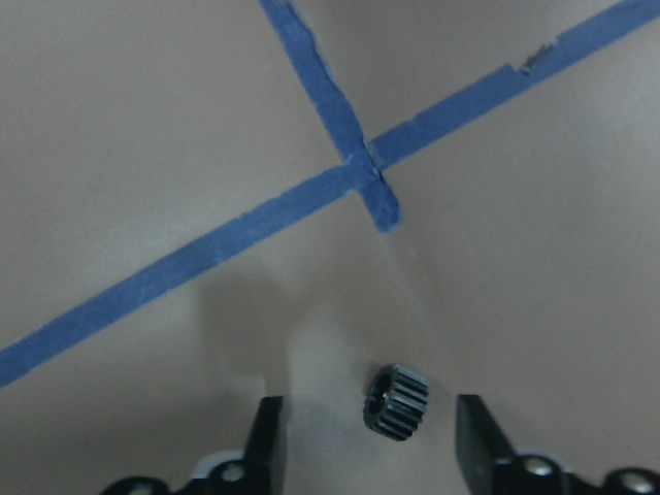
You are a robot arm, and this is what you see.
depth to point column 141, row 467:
16 centimeters.
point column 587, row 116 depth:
15 centimeters.
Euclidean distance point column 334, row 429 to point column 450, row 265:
7 centimeters.
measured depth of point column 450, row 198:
15 centimeters.
